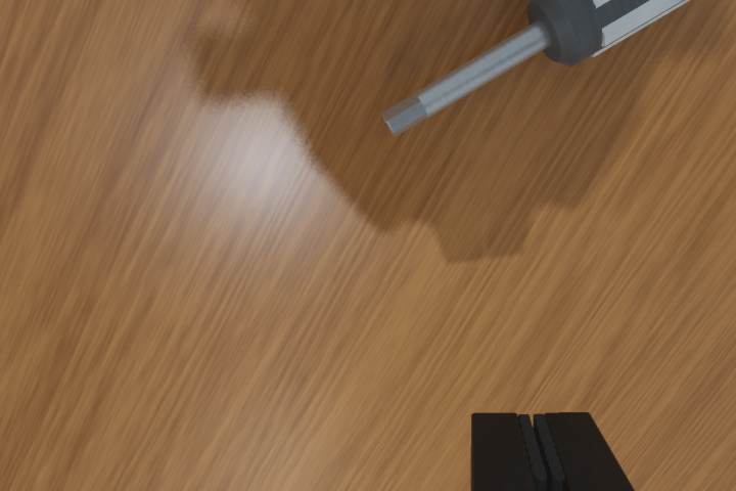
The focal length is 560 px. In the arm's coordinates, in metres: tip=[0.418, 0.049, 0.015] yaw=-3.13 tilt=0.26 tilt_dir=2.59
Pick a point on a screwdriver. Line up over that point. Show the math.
Screwdriver: pixel (548, 32)
Going straight down, the gripper lands at: (436, 276)
Gap right in the image ≈ 0.026 m
Gap up in the image ≈ 0.072 m
Image right, in the arm's axes = (cos(yaw), sin(yaw)) = (cos(-3.13), sin(-3.13)) = (-1.000, -0.012)
Image up, in the arm's axes = (-sin(yaw), cos(yaw)) = (0.012, -1.000)
Move = gap right × image right + gap up × image up = 0.026 × (-1.000, -0.012) + 0.072 × (0.012, -1.000) = (-0.025, -0.072) m
New position = tip + move = (0.418, 0.049) + (-0.025, -0.072) = (0.393, -0.023) m
Distance to move = √((-0.025)² + (-0.072)²) = 0.076 m
Lined up already (within 0.02 m)? 0.076 ≥ 0.02, so no
